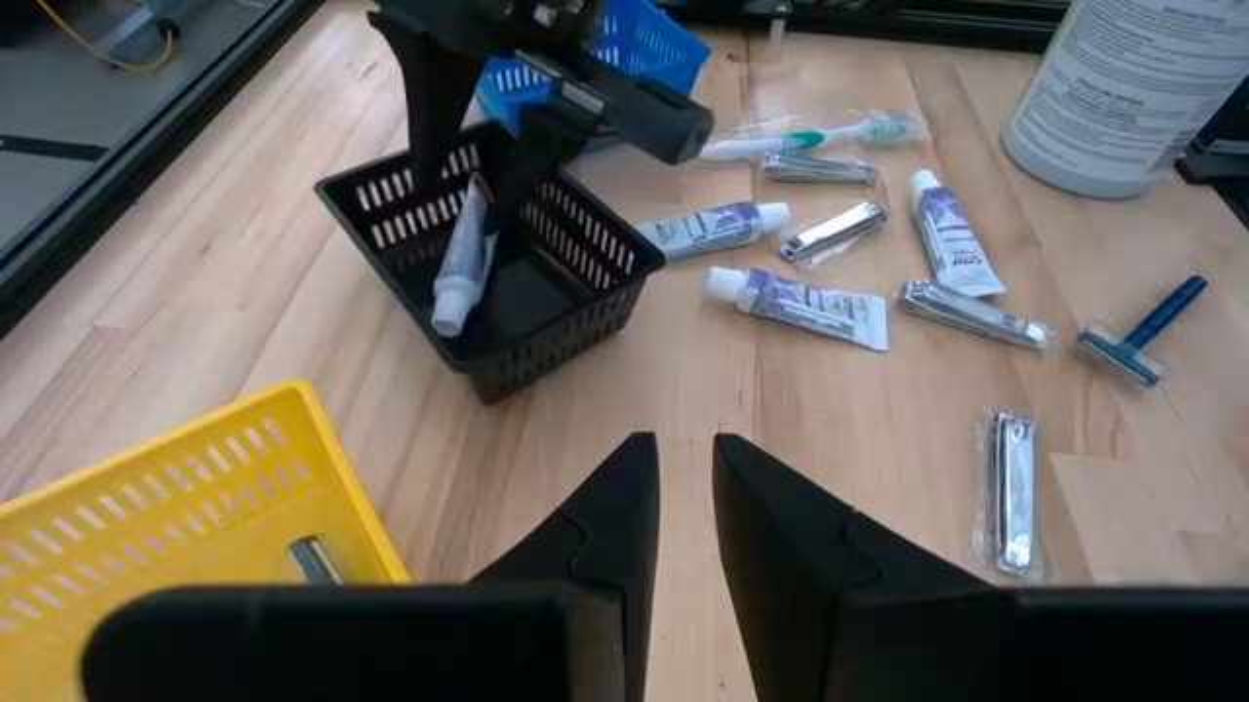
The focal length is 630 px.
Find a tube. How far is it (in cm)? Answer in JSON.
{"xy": [844, 314], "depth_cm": 34.4}
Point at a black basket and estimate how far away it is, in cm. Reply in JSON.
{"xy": [574, 260], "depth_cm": 35.2}
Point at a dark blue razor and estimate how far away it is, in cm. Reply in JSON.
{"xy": [1121, 351], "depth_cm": 32.6}
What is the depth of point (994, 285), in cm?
36.3
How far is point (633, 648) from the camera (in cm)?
7.0
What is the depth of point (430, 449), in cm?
28.9
